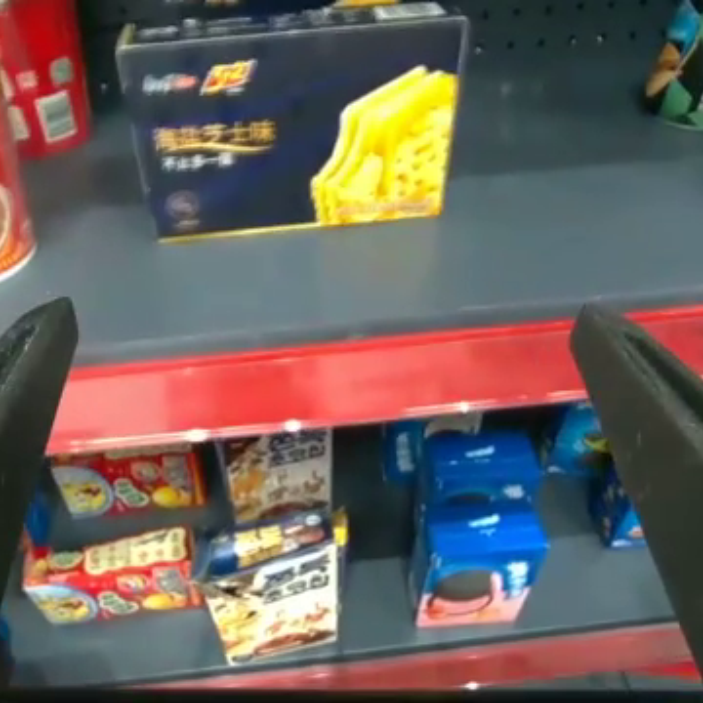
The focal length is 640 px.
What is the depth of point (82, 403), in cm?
29.6
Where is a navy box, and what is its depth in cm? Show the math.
Pixel: (293, 106)
Edges: (133, 134), (454, 107)
Apparent size = √((454 − 133)² + (134 − 107)²) = 322 px
Physical size ≈ 15.6 cm
Depth = focal length × physical size ÷ apparent size = 640 × 15.6 ÷ 322 = 31.0 cm
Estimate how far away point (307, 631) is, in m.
0.573
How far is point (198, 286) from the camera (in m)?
0.317
